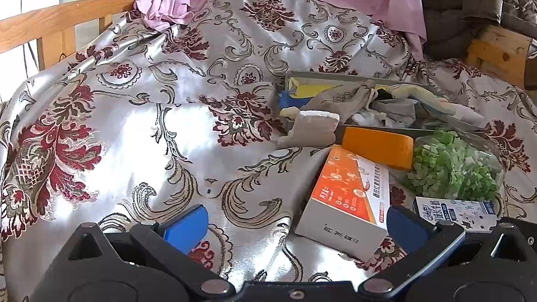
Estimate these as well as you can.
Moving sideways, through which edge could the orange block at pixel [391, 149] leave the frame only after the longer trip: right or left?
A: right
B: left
B
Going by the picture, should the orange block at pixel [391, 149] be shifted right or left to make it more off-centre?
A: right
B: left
A
